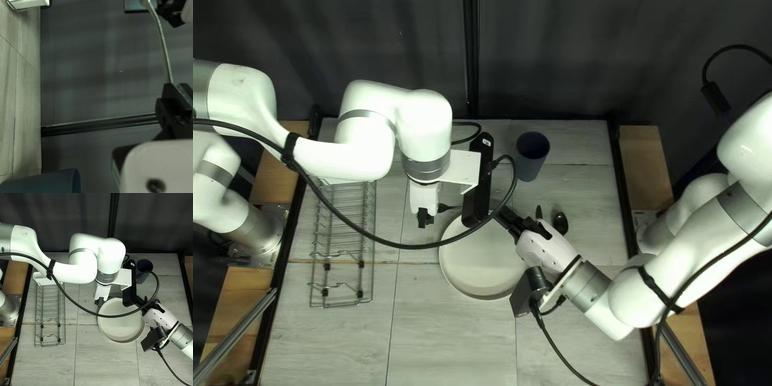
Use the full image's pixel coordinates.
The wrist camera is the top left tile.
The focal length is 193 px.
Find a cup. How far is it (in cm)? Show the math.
Location: (42, 183)
Edges: (7, 180), (80, 180)
Size in pixels = 80 - 7 = 73 px
True size ~ 14.9 cm
Depth = focal length * true size / size in pixels = 193 * 14.9 / 73 = 39.4 cm
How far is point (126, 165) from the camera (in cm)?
7.7
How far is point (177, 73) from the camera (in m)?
0.69
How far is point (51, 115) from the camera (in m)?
0.71
